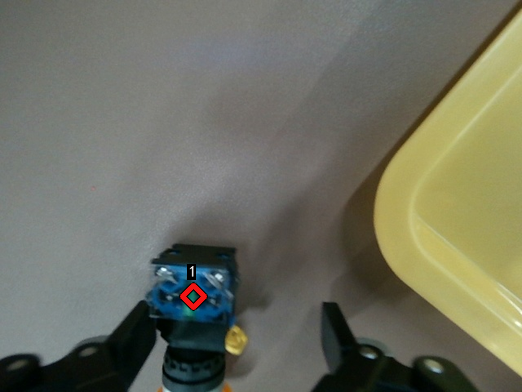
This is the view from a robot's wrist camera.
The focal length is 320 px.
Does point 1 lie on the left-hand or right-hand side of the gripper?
left
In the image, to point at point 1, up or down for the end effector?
up
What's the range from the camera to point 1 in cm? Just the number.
12.7
